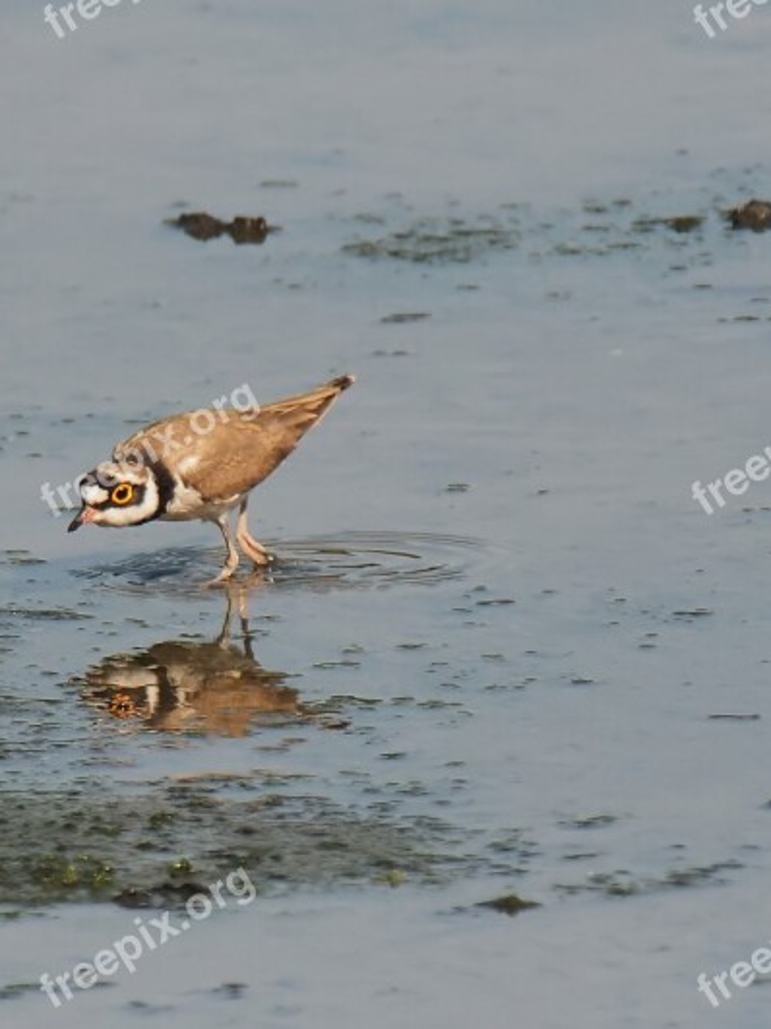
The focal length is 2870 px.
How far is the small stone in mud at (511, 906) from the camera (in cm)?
1015.6
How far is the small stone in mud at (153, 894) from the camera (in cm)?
1021.9
